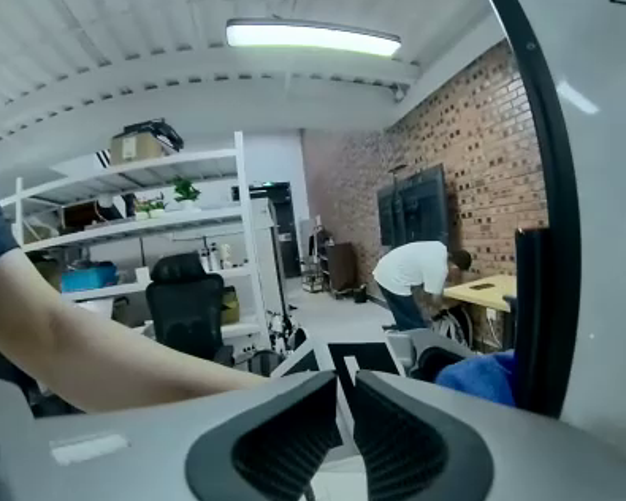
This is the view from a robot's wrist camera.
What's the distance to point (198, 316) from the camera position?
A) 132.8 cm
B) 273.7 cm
A
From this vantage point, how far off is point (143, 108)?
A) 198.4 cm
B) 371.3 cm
A
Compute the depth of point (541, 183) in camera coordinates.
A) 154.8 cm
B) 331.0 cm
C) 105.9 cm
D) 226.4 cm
C
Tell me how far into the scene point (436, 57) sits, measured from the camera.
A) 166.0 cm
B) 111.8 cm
A
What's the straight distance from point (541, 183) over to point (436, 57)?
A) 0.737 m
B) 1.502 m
B
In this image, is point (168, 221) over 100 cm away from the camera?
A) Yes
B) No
A
